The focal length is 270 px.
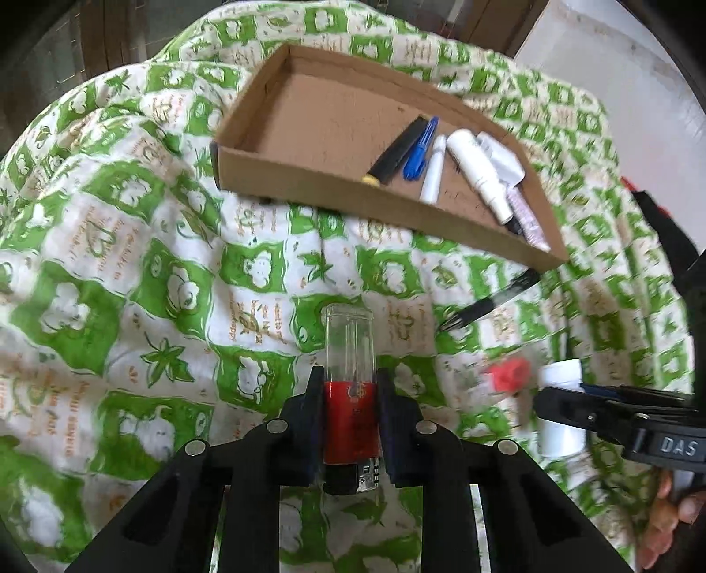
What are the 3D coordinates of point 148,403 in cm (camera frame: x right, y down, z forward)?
(-7.5, 3.8, 7.6)

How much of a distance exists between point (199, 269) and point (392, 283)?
11.7 cm

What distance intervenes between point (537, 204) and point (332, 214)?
0.233 m

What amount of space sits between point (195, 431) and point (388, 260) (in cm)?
15.2

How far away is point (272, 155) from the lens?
0.162 metres

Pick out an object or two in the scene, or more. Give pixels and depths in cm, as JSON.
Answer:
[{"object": "green-and-white patterned cloth", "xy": [146, 273], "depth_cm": 9.8}, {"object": "shallow cardboard tray", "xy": [353, 207], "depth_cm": 16.2}, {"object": "lighter", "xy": [351, 388], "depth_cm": 10.5}]

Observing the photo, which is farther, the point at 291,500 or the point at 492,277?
the point at 492,277

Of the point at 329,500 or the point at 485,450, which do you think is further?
the point at 329,500

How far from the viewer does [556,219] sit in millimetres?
213

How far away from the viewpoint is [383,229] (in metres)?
0.189

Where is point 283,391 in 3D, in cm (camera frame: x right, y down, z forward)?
(-3.2, 4.5, 12.6)

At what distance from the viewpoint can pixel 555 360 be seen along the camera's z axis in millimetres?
189

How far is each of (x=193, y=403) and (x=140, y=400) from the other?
24 mm

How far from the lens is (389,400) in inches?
3.75

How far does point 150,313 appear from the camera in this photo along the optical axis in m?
0.096

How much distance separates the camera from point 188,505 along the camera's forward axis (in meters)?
0.042

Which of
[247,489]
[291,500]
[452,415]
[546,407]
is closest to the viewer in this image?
[247,489]

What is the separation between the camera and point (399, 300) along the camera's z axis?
171 millimetres
